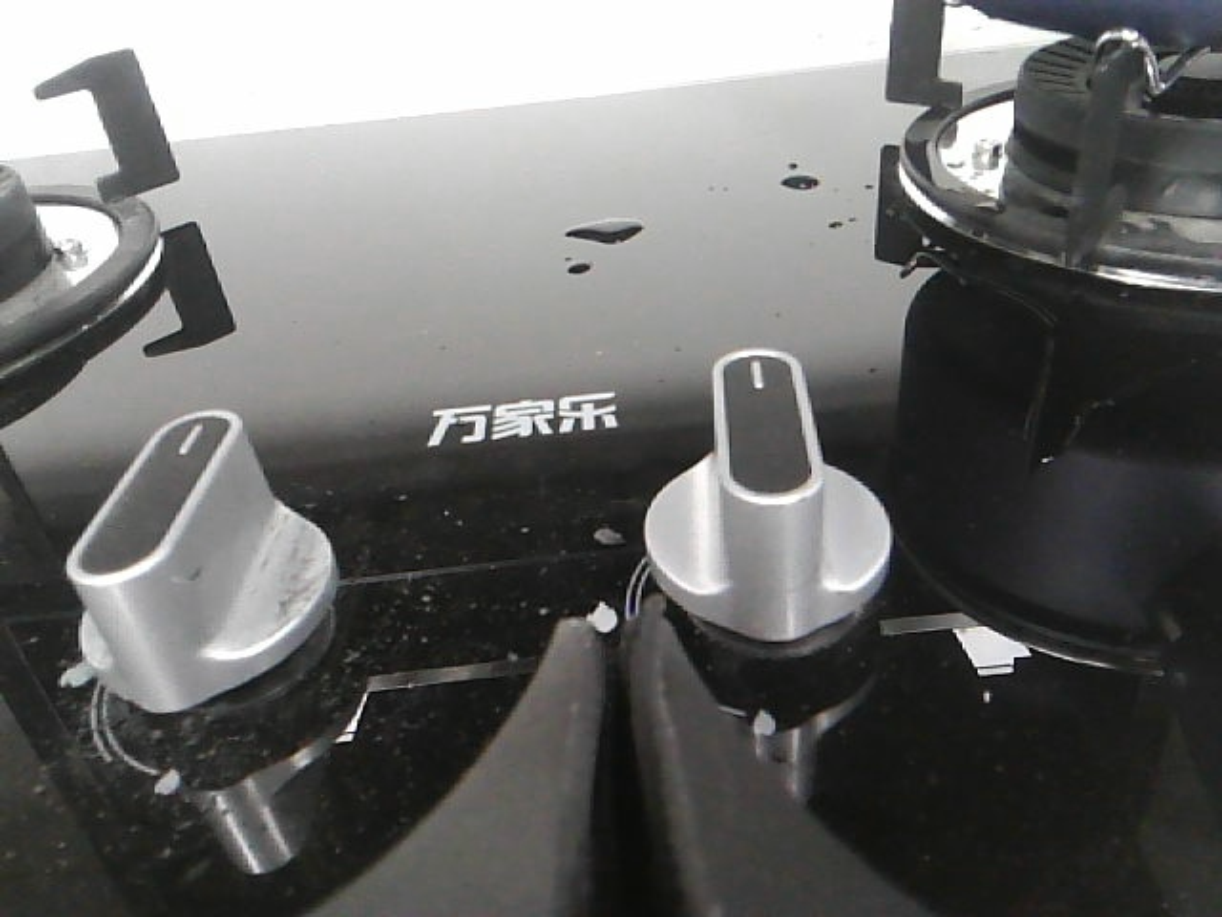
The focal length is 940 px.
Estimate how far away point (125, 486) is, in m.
0.159
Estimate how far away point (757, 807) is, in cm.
7.4
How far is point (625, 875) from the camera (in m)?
0.098
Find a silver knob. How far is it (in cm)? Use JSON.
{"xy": [766, 539], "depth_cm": 13.9}
